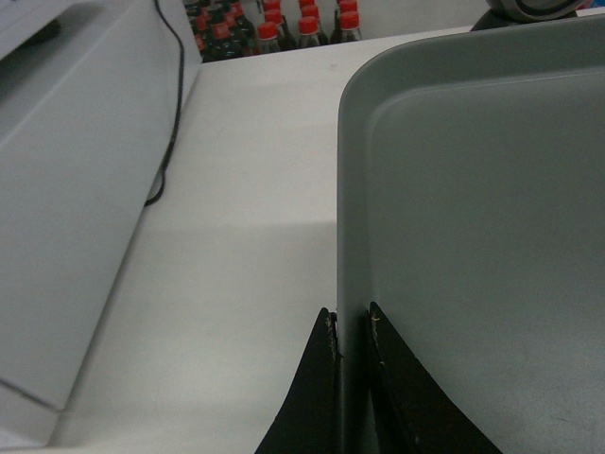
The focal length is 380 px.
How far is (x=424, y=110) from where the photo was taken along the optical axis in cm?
14.5

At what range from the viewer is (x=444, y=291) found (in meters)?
0.106

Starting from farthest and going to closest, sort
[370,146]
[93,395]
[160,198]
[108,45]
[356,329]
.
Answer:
[160,198] > [108,45] > [93,395] > [370,146] > [356,329]

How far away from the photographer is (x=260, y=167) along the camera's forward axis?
1.106ft

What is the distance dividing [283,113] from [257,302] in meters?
0.232

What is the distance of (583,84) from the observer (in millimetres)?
141

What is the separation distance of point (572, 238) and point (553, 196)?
0.61 inches

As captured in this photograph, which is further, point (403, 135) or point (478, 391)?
point (403, 135)

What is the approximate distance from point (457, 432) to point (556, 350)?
5.1 cm

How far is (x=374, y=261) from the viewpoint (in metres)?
0.115

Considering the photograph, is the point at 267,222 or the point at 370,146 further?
the point at 267,222

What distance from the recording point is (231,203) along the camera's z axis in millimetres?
308

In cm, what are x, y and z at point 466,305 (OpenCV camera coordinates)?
(4.3, 2.0, 10.3)

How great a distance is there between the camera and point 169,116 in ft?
1.281

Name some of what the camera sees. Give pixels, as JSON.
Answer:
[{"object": "black cable", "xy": [179, 105]}, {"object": "white box", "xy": [86, 189]}]

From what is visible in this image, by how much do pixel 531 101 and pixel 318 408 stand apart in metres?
0.136

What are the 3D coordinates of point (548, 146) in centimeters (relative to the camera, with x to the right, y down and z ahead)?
(8.2, -3.0, 12.8)

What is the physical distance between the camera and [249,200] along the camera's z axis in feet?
1.012
